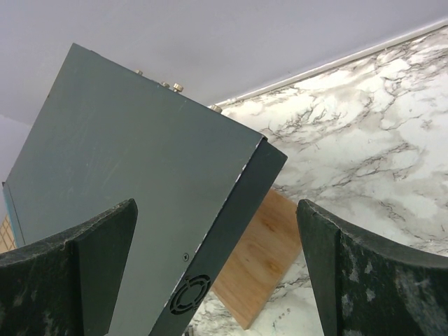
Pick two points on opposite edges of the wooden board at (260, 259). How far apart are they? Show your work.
Physical size ≈ 21.9 cm
Edges: (229, 310), (295, 204)
Apparent size = √((295 - 229)² + (310 - 204)²) = 125 px
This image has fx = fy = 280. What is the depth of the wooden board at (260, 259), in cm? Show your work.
Depth = focal length × physical size / apparent size = 280 × 21.9 / 125 = 49.1 cm
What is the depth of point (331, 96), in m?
0.514
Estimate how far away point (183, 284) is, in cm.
19.3
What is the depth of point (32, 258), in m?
0.076
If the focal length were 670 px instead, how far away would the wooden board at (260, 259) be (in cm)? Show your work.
Depth = focal length × physical size / apparent size = 670 × 21.9 / 125 = 117.4 cm
